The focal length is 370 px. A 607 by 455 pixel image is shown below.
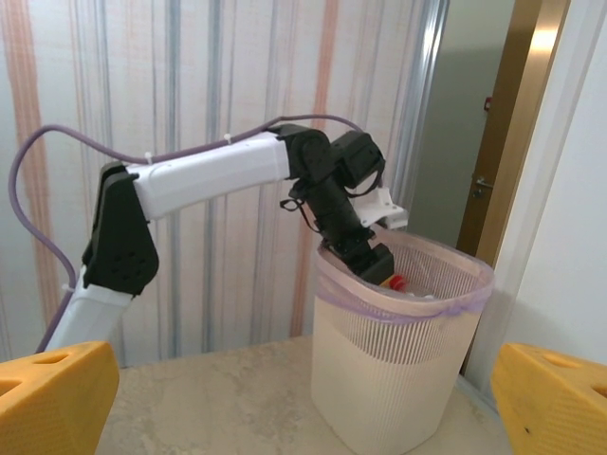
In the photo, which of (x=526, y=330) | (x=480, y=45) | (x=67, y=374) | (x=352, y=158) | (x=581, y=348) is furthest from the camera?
(x=480, y=45)

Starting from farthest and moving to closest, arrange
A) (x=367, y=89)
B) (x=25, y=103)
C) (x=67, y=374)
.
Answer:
(x=367, y=89), (x=25, y=103), (x=67, y=374)

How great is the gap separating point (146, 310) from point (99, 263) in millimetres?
452

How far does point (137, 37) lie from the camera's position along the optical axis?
62.6 cm

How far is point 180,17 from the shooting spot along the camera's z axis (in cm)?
64.2

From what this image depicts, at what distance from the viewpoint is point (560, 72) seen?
655mm

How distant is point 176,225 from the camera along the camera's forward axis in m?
0.756

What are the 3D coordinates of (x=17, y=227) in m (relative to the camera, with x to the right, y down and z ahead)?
(-0.495, 0.005, 0.646)

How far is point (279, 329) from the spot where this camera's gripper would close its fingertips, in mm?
884

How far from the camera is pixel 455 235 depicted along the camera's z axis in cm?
234.7

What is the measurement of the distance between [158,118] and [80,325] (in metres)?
0.413

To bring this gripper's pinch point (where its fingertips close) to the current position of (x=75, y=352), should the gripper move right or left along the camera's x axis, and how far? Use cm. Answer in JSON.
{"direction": "left", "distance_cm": 5.2}

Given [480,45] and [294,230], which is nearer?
[294,230]

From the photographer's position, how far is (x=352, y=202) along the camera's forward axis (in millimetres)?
553

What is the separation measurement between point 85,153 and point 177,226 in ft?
0.690

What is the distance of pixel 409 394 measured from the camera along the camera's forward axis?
523 millimetres

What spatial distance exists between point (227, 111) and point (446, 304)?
526 millimetres

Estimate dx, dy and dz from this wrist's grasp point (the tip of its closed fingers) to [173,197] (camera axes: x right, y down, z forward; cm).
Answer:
(-13.8, -6.4, 30.7)

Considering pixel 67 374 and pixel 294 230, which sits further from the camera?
pixel 294 230

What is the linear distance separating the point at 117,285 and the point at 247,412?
1.279 ft

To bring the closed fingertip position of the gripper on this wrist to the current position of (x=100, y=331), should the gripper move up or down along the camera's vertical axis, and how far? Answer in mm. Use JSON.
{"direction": "down", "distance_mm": 85}

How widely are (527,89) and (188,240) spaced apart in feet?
2.405

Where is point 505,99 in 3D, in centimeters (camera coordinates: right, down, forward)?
(102.0, -63.2, 185.4)

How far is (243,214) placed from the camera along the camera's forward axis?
31.83 inches

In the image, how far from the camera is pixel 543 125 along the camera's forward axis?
0.687 metres

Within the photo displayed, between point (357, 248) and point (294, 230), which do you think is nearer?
point (357, 248)

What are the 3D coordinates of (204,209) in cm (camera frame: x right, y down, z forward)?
(-19.9, -3.1, 76.9)
